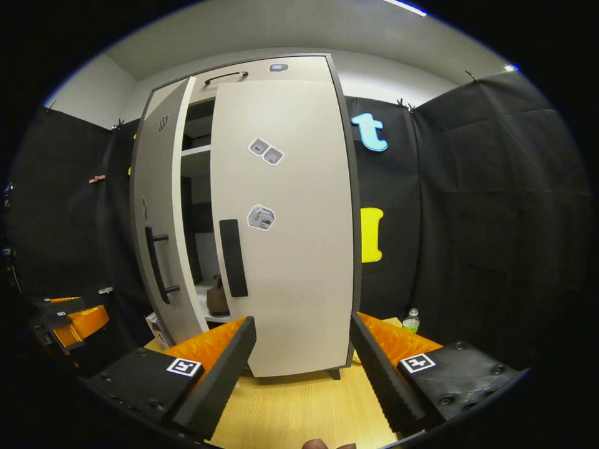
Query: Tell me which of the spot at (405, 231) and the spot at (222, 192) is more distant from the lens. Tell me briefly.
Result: The spot at (405, 231).
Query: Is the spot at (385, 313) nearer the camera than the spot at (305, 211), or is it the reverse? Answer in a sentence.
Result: It's the spot at (305, 211).
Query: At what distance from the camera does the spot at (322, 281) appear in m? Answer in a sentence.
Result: That's 0.374 m.
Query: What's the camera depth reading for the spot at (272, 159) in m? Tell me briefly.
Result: 0.336 m, roughly.
